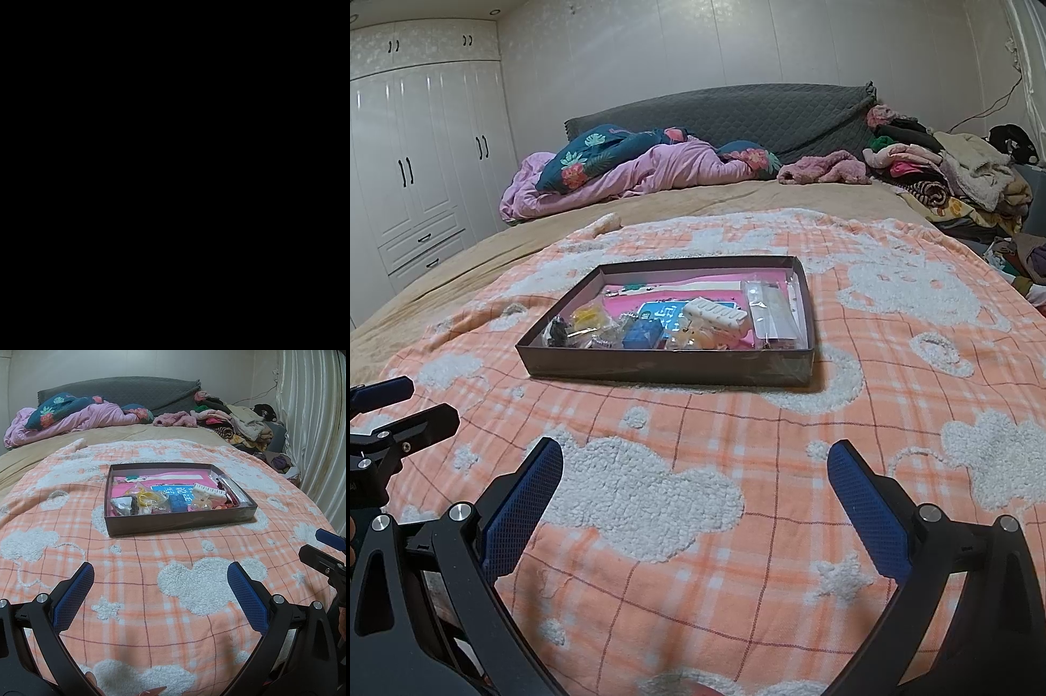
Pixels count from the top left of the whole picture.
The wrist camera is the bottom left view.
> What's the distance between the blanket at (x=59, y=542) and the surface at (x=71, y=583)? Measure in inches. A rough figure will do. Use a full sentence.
Going straight from the blanket at (x=59, y=542) to the surface at (x=71, y=583) covers 8 inches.
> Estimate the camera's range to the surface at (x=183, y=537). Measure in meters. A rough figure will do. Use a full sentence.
From the viewpoint of this photo, the surface at (x=183, y=537) is 0.27 meters away.
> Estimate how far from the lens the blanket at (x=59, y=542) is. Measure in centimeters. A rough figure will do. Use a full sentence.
In this image, the depth of the blanket at (x=59, y=542) is roughly 22 centimeters.
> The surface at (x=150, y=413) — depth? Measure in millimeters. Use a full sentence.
Seen from the camera, the surface at (x=150, y=413) lies at a depth of 1318 millimeters.
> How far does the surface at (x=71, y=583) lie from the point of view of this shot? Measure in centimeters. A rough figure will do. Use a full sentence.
The distance between the lens and the surface at (x=71, y=583) is 8 centimeters.
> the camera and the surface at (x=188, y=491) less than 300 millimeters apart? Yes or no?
no
